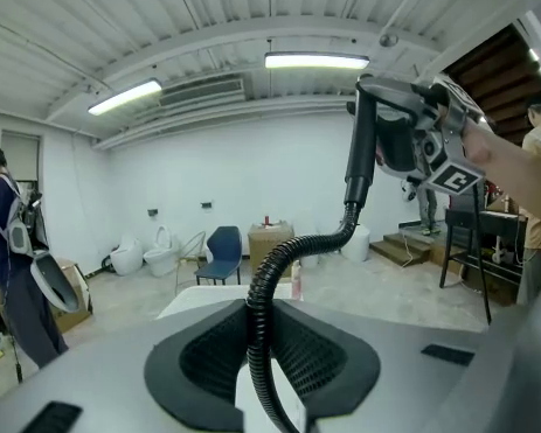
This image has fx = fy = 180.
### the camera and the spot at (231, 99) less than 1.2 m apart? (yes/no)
no

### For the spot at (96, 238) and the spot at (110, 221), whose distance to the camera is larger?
the spot at (110, 221)

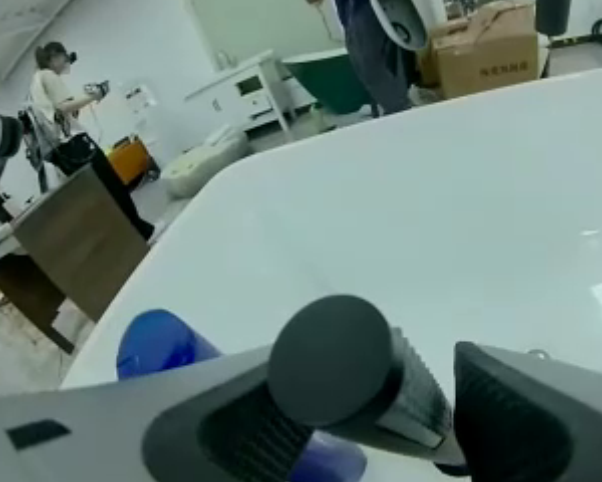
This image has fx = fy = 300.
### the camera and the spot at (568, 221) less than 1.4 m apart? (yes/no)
yes

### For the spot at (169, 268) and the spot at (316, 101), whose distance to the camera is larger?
the spot at (316, 101)

